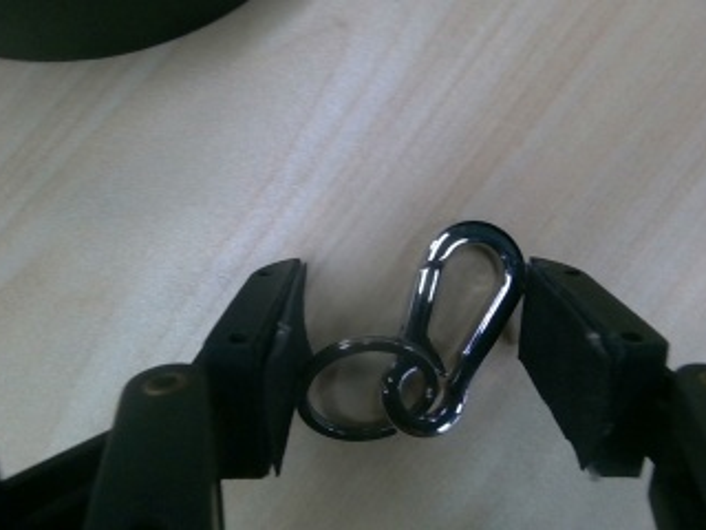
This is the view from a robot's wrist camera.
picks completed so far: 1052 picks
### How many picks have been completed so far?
1052 picks

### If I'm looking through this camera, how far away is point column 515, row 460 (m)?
0.111 m from the camera.

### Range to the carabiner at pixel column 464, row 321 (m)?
0.109 m from the camera.

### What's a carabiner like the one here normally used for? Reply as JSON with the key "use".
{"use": "clipping or attaching things together"}

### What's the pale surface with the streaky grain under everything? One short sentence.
It's a light wood-grain tabletop.

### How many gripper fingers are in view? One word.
Two

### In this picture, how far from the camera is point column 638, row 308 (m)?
Somewhere near 0.112 m.

